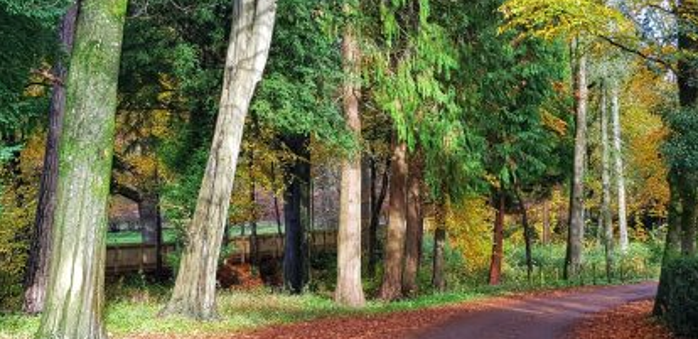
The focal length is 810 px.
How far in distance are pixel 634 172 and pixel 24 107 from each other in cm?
2918

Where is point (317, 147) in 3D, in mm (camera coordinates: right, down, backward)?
(-814, -596, -21618)

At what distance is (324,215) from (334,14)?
31649 millimetres

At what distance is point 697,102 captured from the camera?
12699 millimetres

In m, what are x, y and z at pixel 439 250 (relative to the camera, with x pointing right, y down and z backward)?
(2.65, 2.35, -23.66)

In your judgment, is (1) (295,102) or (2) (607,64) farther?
(2) (607,64)

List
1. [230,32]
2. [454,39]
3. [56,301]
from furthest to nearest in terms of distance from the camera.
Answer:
[454,39]
[230,32]
[56,301]

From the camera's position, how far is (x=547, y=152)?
22.9 meters

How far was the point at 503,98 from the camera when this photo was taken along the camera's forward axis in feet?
67.2

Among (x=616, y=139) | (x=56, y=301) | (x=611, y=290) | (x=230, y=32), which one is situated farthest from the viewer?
(x=616, y=139)

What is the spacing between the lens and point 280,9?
1585 cm

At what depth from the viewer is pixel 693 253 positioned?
45.9 feet

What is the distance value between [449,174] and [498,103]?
2656 mm

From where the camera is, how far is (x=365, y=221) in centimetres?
3076

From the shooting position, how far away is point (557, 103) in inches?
983

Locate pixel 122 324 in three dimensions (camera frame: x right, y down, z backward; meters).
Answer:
(-3.39, 2.32, -12.50)

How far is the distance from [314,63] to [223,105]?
3.07 m

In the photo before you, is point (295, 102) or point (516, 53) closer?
point (295, 102)

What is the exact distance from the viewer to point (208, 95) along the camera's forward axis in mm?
16349

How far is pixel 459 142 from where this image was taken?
702 inches

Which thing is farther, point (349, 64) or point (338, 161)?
point (338, 161)

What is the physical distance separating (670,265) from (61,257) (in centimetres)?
932

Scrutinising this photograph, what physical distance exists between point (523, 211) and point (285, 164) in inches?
400
